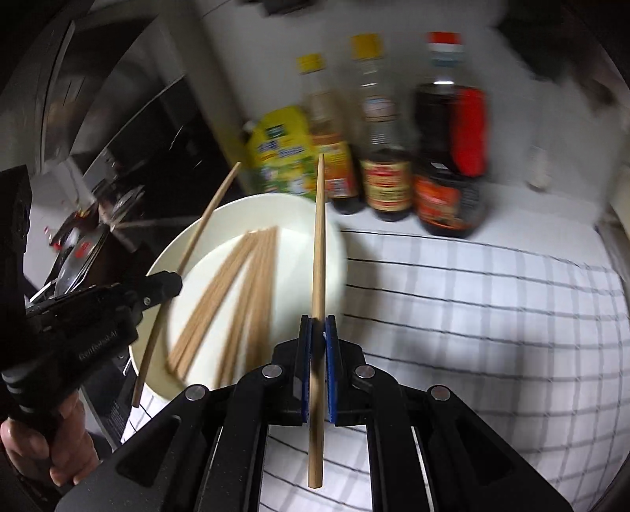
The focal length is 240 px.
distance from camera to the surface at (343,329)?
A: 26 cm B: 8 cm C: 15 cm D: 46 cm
A
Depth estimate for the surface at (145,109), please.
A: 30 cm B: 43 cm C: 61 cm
A
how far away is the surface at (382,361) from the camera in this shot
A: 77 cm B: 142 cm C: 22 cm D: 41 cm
C
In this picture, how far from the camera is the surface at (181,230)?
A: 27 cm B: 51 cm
B
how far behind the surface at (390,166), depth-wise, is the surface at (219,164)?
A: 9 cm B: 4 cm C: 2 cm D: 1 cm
A
